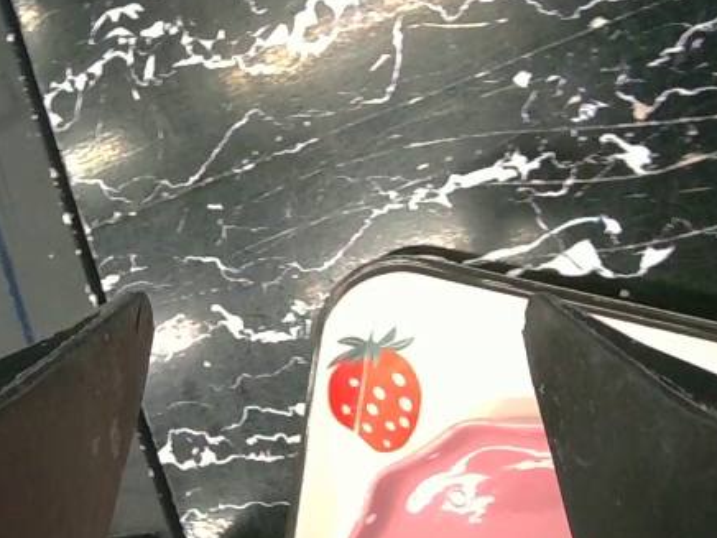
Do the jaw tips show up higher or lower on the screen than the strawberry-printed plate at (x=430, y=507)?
Higher.
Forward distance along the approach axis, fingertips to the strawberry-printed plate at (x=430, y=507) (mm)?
Approximately 7 millimeters.
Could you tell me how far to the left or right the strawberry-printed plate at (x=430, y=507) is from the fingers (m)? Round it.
Right: 0.04 meters.
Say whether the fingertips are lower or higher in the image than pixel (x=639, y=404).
Higher.
